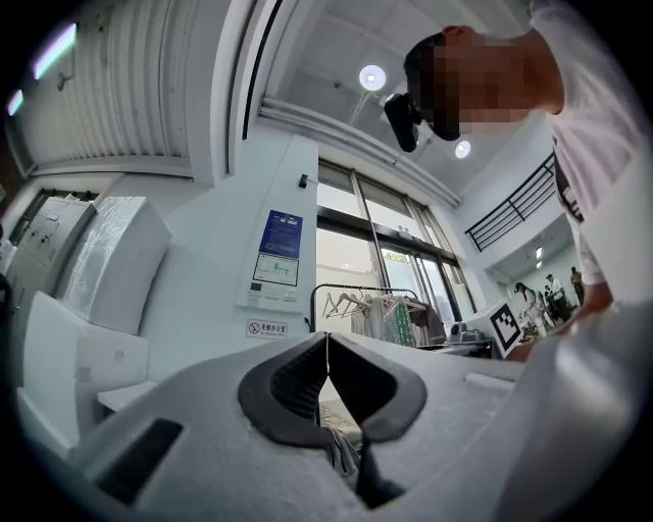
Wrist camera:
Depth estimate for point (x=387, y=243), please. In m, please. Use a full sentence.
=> The distance from the camera to point (x=387, y=243) comes out to 2.4m.
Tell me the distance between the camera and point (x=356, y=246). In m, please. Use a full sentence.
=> From the lens, point (x=356, y=246) is about 2.1m away.
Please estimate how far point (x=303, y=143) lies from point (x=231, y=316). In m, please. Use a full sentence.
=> The Euclidean distance from point (x=303, y=143) to point (x=231, y=316) measures 3.0m.
